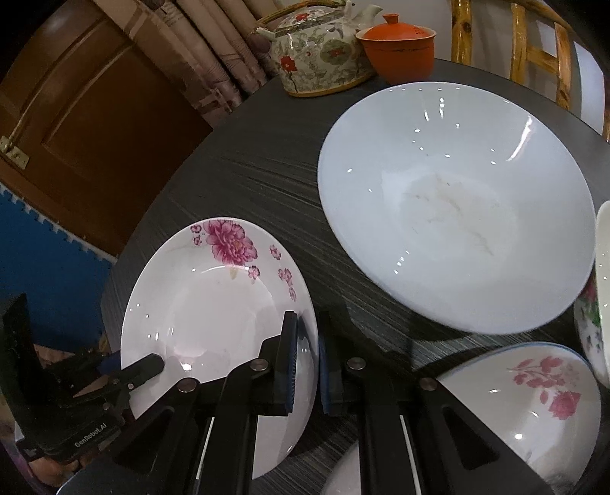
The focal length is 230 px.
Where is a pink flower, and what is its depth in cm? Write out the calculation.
Location: (231, 248)
Edge pixels: (216, 220), (242, 265)
Size in the image = √((242 − 216)² + (265 − 220)²) = 52 px
True size ≈ 3.7 cm
Distance from the camera = focal length × true size ÷ size in the image = 230 × 3.7 ÷ 52 = 16.4 cm
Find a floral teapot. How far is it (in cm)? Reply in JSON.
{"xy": [325, 64], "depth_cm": 19.6}
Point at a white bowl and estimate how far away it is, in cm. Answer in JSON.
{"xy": [452, 196], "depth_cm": 12.0}
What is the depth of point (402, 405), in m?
0.063
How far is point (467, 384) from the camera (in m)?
0.073
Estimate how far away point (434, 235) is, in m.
0.116
